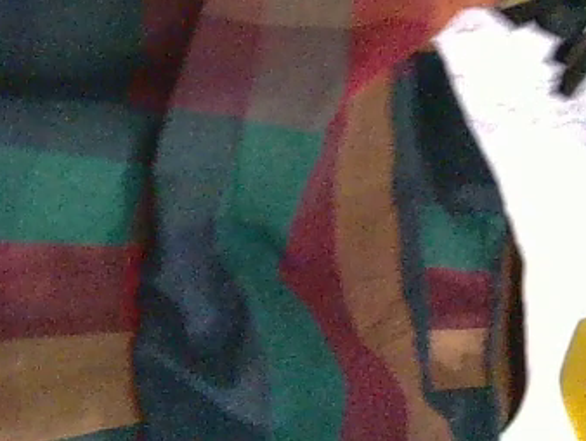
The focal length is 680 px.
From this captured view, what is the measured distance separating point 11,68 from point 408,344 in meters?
0.237

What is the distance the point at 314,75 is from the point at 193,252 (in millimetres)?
86

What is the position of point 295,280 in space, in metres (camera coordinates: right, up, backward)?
(0.001, -0.027, -0.316)

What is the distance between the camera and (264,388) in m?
0.295

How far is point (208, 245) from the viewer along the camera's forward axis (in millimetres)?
283

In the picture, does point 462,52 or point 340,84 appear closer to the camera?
point 340,84

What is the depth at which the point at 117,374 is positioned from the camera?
262 millimetres

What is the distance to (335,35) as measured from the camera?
0.271 meters

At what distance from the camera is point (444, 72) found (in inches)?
16.39

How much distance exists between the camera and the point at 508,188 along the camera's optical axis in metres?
0.525

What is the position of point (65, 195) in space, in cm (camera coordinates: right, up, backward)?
(-8.3, 0.9, -23.9)

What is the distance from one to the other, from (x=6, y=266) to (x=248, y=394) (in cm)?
11.6

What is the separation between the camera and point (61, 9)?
10.05 inches

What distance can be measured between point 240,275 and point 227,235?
0.062 feet

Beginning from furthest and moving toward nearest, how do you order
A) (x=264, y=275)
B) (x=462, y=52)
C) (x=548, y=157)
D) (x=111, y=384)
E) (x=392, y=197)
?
(x=548, y=157)
(x=462, y=52)
(x=392, y=197)
(x=264, y=275)
(x=111, y=384)

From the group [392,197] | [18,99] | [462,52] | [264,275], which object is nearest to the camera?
[18,99]

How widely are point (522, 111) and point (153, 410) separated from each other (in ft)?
1.315

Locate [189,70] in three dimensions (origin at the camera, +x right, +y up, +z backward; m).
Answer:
(-0.040, 0.058, -0.255)

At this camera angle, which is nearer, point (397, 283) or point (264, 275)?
point (264, 275)

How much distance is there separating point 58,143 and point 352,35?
124mm

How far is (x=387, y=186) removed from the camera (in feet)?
1.135

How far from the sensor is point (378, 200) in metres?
0.344

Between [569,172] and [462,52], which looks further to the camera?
[569,172]
